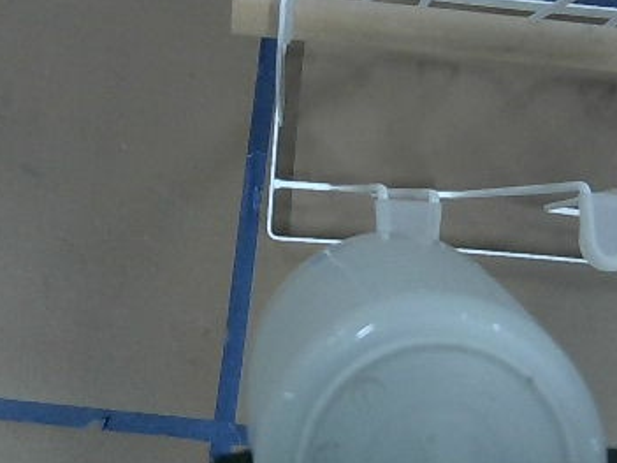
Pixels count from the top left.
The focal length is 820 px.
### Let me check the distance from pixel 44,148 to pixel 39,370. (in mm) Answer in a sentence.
The distance from pixel 44,148 to pixel 39,370 is 106 mm.

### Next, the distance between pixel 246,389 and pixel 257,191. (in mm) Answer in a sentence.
The estimated distance from pixel 257,191 to pixel 246,389 is 97 mm.

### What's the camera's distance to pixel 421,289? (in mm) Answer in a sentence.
Judging by eye, pixel 421,289 is 138 mm from the camera.

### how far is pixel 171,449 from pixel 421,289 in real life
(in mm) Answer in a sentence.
A string stretched from pixel 421,289 to pixel 171,449 would measure 293 mm.

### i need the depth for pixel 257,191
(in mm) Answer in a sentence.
Pixel 257,191 sits 405 mm from the camera.

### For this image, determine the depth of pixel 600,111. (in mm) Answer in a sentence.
Pixel 600,111 appears at a camera distance of 411 mm.

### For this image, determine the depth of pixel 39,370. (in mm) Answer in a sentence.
Pixel 39,370 has a depth from the camera of 402 mm.

